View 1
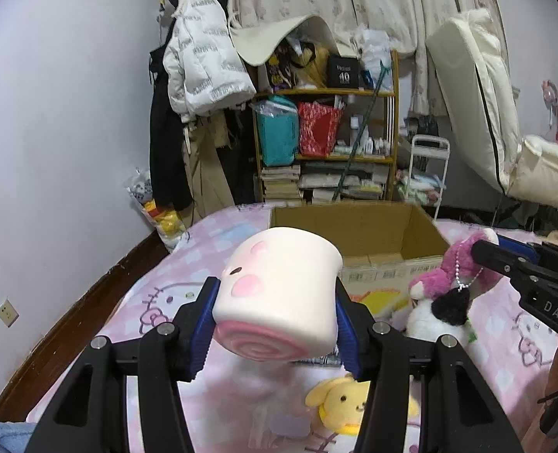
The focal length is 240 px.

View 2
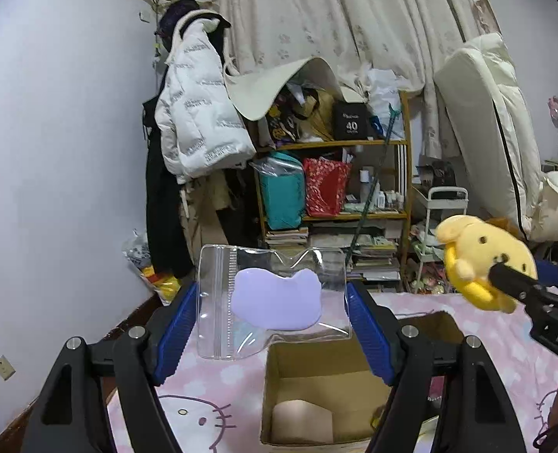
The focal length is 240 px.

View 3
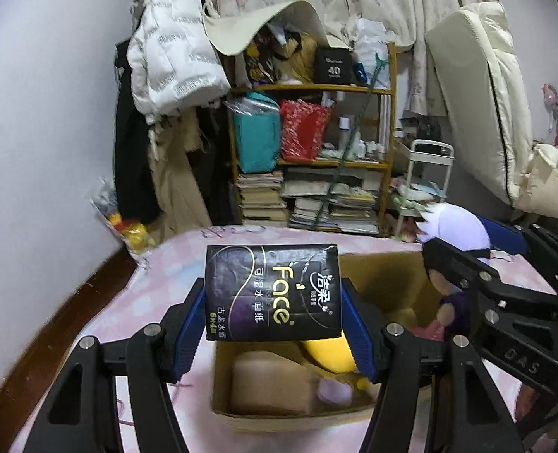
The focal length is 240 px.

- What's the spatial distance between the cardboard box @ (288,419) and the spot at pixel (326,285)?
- Roughly 87 millimeters.
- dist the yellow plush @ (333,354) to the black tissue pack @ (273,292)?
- Roughly 155 millimeters.
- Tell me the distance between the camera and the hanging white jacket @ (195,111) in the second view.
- Roughly 682 millimeters.
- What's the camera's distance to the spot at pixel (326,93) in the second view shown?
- Roughly 914 millimeters.
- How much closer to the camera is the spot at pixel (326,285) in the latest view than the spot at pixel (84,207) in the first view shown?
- 691 millimeters.
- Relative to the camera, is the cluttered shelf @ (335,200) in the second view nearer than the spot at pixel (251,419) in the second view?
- No.
